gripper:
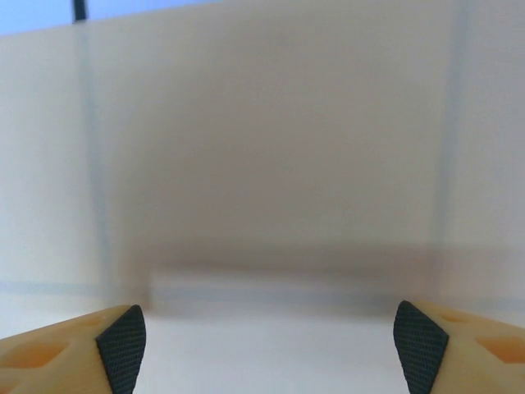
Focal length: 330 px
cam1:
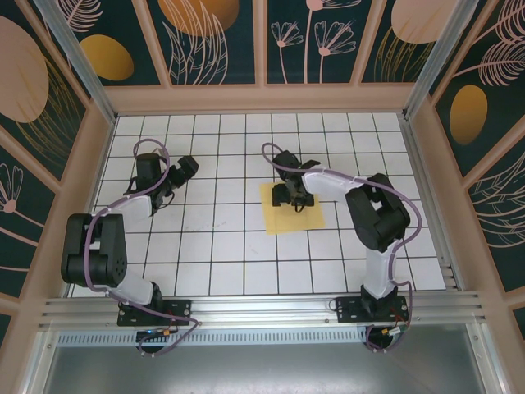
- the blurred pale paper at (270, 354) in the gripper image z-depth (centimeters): 10.6
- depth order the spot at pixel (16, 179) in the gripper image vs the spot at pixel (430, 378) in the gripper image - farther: spot at pixel (16, 179) in the gripper image
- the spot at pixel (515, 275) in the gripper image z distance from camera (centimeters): 9.6
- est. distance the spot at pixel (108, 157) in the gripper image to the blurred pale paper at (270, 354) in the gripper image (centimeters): 8.0
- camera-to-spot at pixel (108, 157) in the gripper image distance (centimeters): 9.5
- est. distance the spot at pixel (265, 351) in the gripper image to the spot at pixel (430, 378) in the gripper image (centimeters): 4.9
